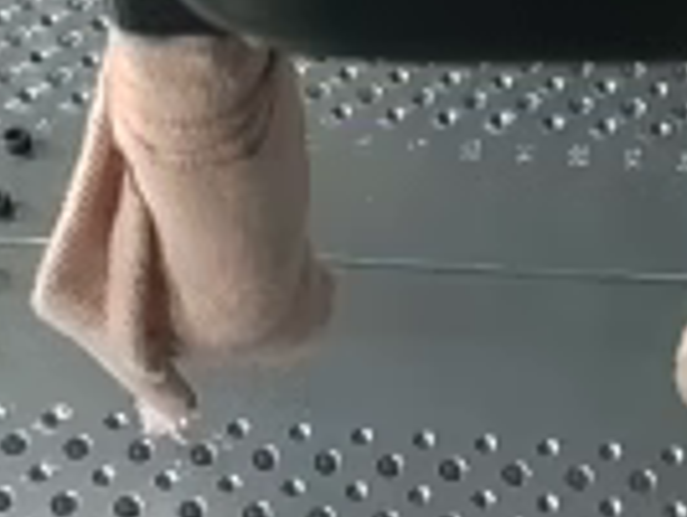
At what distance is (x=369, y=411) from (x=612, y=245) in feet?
0.359

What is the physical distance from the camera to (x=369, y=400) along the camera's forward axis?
1.704 ft

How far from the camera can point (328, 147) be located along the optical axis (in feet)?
1.925

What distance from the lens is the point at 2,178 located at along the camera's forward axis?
0.581 meters

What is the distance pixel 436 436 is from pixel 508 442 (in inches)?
0.93

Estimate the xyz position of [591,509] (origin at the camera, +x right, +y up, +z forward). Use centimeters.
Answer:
(7.8, -7.9, 49.2)

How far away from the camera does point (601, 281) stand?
54.5cm

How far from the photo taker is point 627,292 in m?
0.543

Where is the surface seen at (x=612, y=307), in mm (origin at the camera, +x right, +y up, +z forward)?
(93, -17, 539)

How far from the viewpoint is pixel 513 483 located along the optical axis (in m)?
0.499

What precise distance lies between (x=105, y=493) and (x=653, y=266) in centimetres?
20.2

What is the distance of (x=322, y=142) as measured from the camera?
23.16 inches

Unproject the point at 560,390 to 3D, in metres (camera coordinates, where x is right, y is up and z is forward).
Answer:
(0.072, -0.044, 0.519)

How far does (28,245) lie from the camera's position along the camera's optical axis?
0.562m

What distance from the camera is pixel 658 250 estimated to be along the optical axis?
55.2 centimetres
